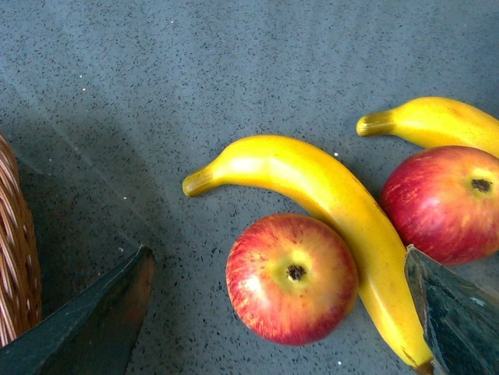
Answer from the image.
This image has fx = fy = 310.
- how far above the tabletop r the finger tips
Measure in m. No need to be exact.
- The tips are 0.12 m up.
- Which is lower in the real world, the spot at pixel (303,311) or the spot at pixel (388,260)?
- It's the spot at pixel (388,260).
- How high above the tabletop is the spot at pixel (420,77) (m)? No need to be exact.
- Its height is 0.00 m.
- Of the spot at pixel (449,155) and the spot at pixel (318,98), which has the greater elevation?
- It's the spot at pixel (449,155).
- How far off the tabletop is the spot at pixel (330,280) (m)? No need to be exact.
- It's 0.07 m up.
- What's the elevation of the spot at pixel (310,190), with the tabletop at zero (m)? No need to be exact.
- Its height is 0.03 m.
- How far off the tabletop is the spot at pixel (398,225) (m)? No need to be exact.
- Its height is 0.03 m.
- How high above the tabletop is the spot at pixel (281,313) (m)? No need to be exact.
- Its height is 0.06 m.
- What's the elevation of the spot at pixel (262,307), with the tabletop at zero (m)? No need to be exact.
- It's 0.06 m up.
